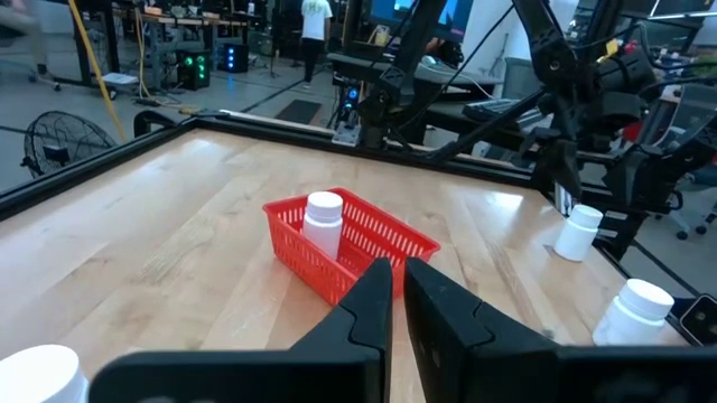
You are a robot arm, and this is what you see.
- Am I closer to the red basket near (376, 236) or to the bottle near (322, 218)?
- The bottle.
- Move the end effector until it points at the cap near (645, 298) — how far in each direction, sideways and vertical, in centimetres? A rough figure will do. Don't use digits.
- Twenty-three centimetres to the right, twelve centimetres down.
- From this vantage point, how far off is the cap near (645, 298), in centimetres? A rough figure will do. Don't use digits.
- Thirty-one centimetres.
